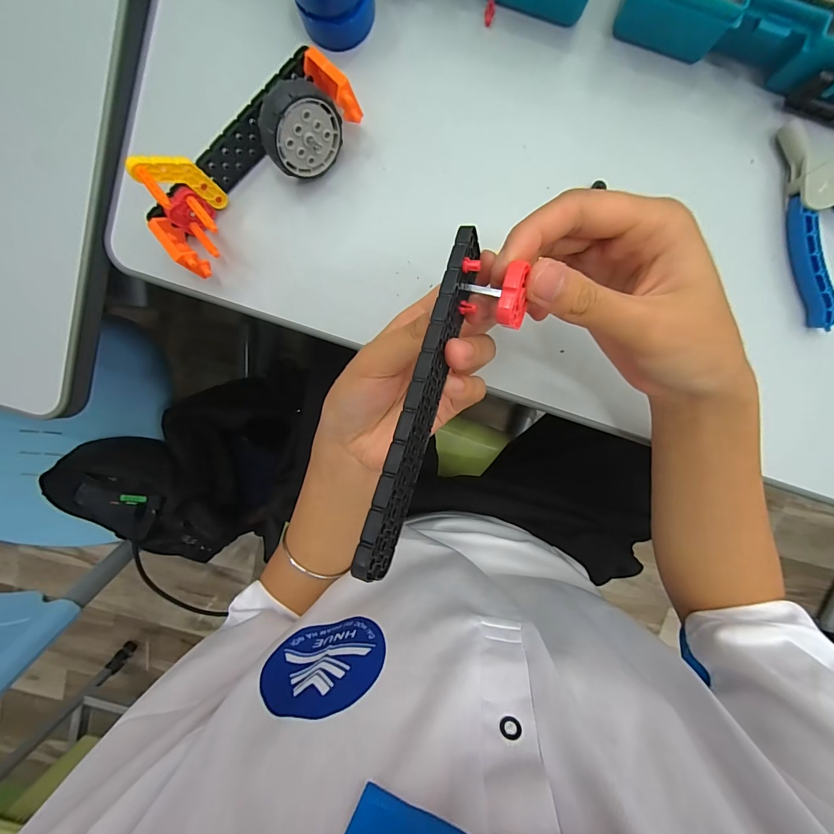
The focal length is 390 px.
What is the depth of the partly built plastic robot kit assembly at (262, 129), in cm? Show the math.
Edge pixels: (149, 229), (356, 98)
Real size ≈ 15.4 cm
Size in pixels = √((356 − 149)² + (229 − 98)²) = 245 px
Depth = focal length × real size / size in pixels = 390 × 15.4 / 245 = 24.5 cm
